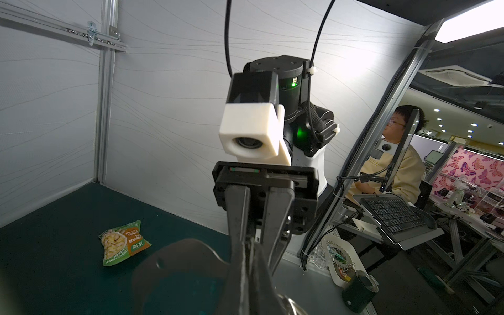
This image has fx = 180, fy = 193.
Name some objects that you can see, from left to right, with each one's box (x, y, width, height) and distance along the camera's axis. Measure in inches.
- green snack bag: [99, 220, 52, 46], 22.8 in
- dark green cup: [342, 270, 36, 43], 25.4 in
- black keyboard: [360, 197, 65, 37], 24.9 in
- black computer monitor: [380, 109, 39, 83], 18.4 in
- black computer mouse: [410, 206, 28, 23], 27.9 in

